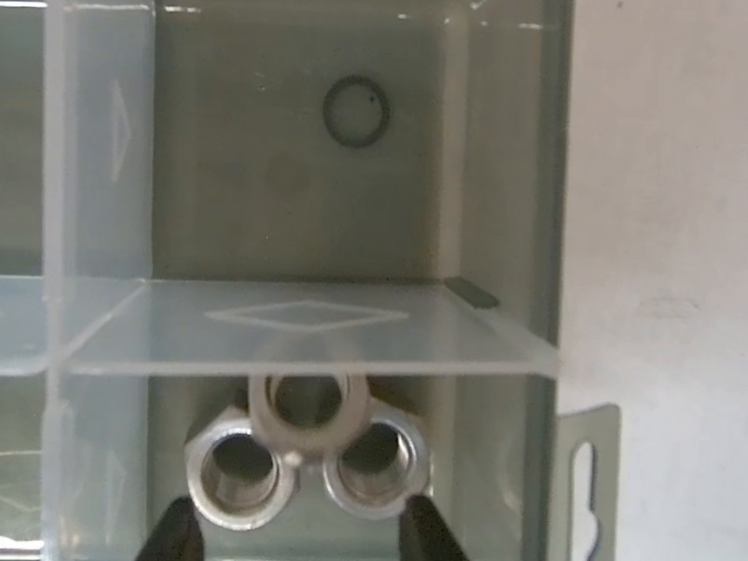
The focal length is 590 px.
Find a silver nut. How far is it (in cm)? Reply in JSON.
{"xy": [243, 484], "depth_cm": 13.2}
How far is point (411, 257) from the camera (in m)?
0.136
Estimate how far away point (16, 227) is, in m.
0.132
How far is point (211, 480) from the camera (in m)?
0.129
